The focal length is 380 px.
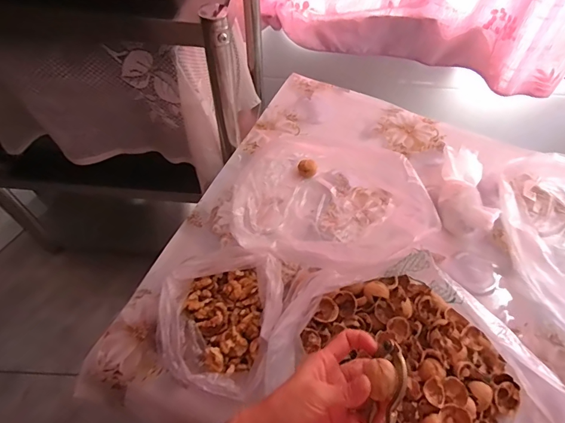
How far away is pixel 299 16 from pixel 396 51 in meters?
0.301

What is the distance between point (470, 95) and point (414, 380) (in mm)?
1230

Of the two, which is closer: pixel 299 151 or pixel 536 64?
pixel 299 151

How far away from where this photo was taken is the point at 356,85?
1.335m

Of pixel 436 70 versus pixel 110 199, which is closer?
pixel 110 199

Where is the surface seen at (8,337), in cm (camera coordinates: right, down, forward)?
(-69.0, 31.0, 106.7)

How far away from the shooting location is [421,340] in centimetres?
50.2

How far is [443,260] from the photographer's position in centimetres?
57.5

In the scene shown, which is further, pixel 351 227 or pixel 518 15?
pixel 518 15

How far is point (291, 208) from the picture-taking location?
2.038ft

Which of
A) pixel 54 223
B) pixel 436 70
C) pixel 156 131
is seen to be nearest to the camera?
pixel 156 131

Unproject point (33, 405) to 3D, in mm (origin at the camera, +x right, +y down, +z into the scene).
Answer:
(-569, 440, 987)

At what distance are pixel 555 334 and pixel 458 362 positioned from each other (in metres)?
0.172

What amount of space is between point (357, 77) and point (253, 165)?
3.133 feet

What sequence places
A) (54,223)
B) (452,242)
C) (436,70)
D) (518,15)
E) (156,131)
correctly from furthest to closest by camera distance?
(436,70), (54,223), (518,15), (156,131), (452,242)

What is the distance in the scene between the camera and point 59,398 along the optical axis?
3.262 feet

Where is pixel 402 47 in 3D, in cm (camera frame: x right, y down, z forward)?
(34.1, -46.4, 101.9)

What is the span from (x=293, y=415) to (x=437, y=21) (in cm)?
97.5

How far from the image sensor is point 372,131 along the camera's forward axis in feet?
2.330

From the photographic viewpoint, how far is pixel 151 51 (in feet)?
1.881

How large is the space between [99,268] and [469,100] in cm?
137.9

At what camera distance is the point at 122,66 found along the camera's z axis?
0.569m

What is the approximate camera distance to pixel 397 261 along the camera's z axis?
1.542 feet
